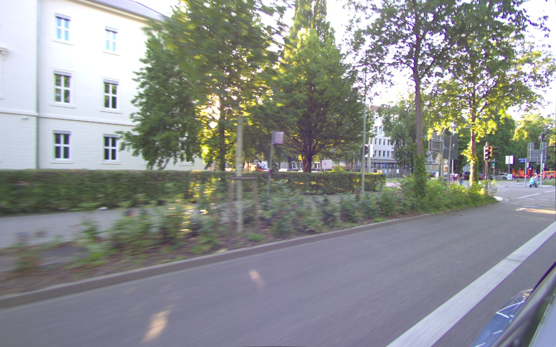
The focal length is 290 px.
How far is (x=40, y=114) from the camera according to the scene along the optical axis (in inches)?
779

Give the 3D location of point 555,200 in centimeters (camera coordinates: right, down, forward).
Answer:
(1501, 154, 1533)

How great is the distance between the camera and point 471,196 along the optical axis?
43.5ft

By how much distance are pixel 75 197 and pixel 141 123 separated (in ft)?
22.3

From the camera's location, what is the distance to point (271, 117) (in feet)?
46.9

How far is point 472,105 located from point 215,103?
1616cm

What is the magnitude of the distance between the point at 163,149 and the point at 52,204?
5832 millimetres

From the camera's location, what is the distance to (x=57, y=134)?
20.6 metres

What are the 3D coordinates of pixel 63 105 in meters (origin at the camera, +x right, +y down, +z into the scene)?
(-15.10, -4.46, 20.58)

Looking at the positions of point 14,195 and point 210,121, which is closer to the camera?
point 14,195

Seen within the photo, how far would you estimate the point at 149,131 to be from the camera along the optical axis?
15126 millimetres

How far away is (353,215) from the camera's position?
8081 millimetres

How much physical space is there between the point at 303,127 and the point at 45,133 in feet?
58.6

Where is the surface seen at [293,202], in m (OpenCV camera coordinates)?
(0.53, 0.86, 7.91)

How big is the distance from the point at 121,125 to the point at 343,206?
20.9 metres

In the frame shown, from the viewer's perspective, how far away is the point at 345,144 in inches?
778

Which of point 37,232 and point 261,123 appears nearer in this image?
point 37,232

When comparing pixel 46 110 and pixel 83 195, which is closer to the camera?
pixel 83 195

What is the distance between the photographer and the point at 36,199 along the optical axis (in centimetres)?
824

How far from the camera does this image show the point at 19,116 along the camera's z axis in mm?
18853

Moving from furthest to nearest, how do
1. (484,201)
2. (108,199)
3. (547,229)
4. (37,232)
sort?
(484,201)
(108,199)
(547,229)
(37,232)

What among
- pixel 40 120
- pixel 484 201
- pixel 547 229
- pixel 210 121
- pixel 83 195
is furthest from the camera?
pixel 40 120

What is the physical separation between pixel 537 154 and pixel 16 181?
54.9 m
